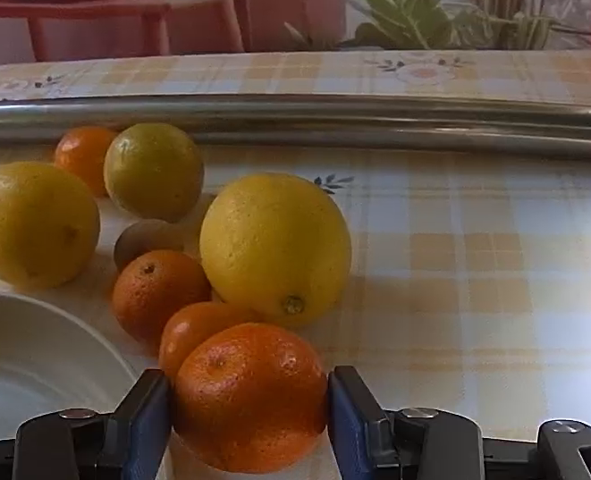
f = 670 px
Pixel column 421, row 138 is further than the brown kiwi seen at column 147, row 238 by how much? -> 2.3 inches
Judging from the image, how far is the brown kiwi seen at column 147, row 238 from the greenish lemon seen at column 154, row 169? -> 1.4 inches
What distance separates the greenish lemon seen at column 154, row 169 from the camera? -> 11.5 inches
